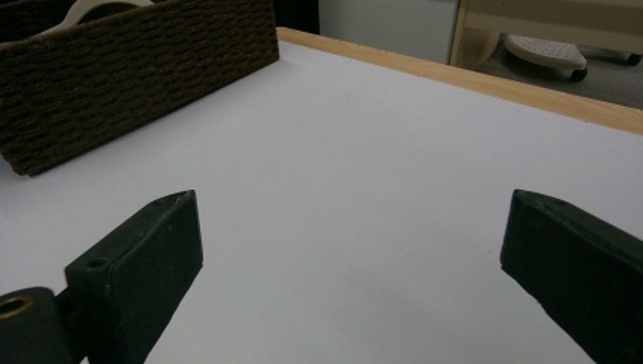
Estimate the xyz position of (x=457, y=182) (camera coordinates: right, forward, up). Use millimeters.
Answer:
(124, 297, 0)

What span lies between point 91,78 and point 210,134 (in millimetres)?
134

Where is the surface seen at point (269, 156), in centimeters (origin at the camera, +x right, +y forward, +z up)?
(-5.4, 34.8, 2.7)

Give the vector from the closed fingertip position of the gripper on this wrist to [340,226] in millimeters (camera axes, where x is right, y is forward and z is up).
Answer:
(8, 160, -28)

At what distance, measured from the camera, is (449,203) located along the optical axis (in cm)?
27.9

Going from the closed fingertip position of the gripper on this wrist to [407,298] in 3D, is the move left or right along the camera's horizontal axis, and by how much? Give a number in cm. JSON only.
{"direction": "right", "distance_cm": 5.0}

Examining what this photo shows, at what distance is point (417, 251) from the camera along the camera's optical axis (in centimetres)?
24.9

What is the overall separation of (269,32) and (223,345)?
434 mm

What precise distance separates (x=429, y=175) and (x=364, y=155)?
67 millimetres

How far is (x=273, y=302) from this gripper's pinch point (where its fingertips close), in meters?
0.144

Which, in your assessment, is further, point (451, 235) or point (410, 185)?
point (410, 185)

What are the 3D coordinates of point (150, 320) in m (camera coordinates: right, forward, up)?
(-0.036, 0.070, -0.030)

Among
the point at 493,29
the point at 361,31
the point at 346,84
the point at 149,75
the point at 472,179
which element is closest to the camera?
the point at 472,179

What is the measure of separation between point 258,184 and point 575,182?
0.284 meters

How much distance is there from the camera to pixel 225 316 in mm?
224

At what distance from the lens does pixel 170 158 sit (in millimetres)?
362

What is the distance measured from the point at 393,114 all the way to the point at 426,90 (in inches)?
2.83

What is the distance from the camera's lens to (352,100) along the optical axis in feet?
1.368

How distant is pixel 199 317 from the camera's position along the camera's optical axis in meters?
0.224

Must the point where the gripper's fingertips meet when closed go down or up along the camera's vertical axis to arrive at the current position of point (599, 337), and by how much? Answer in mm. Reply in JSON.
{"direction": "down", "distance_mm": 25}

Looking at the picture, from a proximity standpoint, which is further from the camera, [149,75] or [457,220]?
[149,75]

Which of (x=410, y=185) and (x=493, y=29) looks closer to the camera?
(x=410, y=185)

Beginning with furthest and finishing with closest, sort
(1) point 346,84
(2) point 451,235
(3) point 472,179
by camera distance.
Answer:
1. (1) point 346,84
2. (3) point 472,179
3. (2) point 451,235

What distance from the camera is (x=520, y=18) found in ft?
4.007

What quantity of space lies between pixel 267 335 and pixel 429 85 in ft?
1.182

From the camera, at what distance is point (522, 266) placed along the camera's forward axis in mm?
89

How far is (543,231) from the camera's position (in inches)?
3.20
